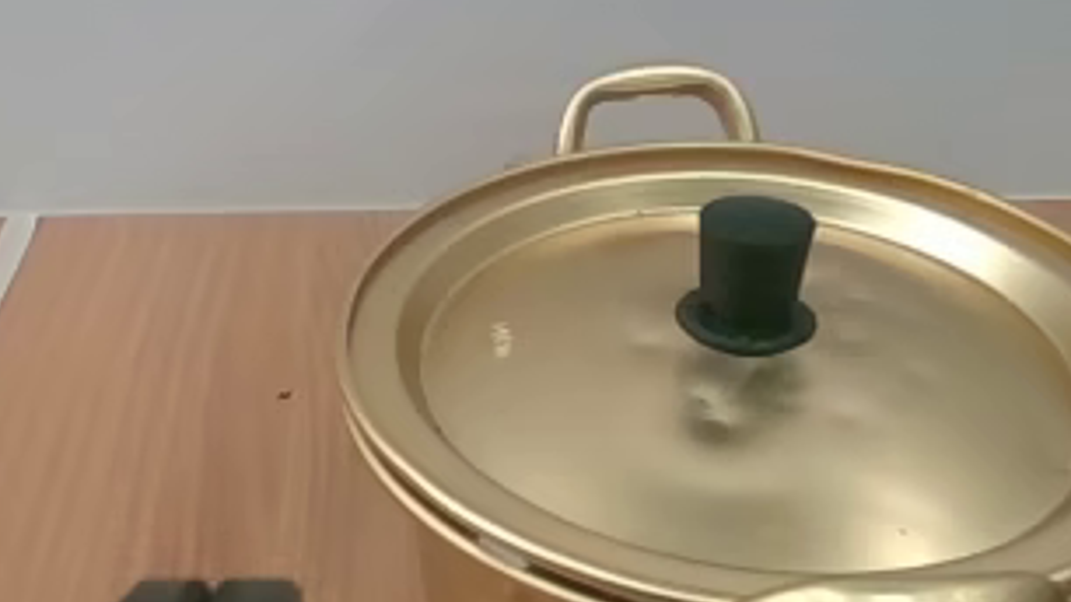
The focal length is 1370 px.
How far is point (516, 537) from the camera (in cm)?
22.9
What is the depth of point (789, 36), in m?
0.457
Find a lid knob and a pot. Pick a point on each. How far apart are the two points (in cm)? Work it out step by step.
Lid knob: pixel (750, 316), depth ≈ 26.7 cm
Pot: pixel (775, 442), depth ≈ 24.8 cm
Offset across the image ≈ 2.3 cm
Depth offset = 26.7 − 24.8 = 1.9 cm
Distance = √(offset across the image² + depth offset²) = √(2.3² + 1.9²) = 3.0 cm
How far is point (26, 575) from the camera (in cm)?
33.3
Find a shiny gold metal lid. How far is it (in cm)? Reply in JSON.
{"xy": [985, 407], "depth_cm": 25.8}
